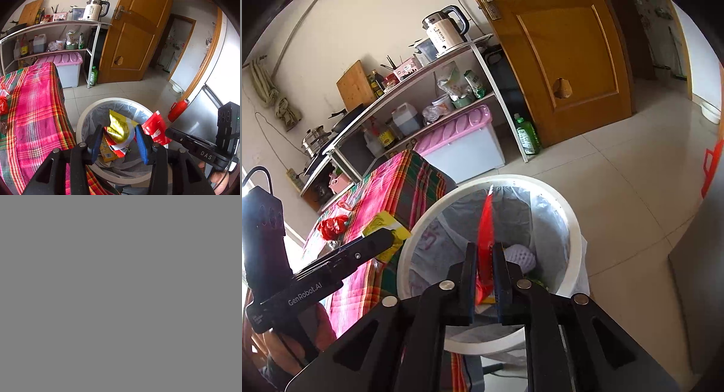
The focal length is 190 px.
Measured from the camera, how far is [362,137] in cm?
117.8

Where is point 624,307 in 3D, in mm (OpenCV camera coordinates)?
(445, 323, 379)

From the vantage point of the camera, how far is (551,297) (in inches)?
2.87

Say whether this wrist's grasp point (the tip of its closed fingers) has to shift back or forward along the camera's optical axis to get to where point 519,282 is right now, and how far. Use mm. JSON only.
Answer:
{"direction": "back", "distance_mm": 49}

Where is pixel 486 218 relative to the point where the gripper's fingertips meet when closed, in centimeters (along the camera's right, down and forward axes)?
(0.2, -2.5, 0.1)

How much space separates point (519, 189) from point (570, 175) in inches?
27.61

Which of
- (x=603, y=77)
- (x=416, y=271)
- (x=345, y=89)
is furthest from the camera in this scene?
(x=345, y=89)

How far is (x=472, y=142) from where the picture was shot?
96.8cm

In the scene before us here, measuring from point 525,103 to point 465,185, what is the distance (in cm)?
88.2

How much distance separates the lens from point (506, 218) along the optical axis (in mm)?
325

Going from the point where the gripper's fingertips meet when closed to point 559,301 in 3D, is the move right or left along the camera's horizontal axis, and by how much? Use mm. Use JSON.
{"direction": "right", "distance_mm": 34}

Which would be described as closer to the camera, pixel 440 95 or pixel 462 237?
pixel 462 237

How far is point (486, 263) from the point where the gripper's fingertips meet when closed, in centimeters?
1.3

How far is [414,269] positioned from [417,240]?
48 mm

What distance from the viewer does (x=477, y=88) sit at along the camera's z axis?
98.5cm

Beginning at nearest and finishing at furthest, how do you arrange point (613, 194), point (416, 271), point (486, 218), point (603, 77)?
point (486, 218)
point (416, 271)
point (613, 194)
point (603, 77)

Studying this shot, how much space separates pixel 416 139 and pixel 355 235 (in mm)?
1114

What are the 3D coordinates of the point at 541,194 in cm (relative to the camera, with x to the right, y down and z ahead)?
(7.8, -1.1, 23.2)

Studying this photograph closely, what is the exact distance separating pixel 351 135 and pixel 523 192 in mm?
1388

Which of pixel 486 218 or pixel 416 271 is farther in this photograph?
pixel 416 271

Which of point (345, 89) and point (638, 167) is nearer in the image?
point (638, 167)

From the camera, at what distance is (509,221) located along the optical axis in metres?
0.329

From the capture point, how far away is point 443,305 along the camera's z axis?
67 mm

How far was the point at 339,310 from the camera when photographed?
0.566 ft

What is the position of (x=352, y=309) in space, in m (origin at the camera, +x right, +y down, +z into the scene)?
(-0.164, 0.137, 0.164)

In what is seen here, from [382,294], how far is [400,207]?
174 millimetres

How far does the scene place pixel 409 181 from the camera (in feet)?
1.317
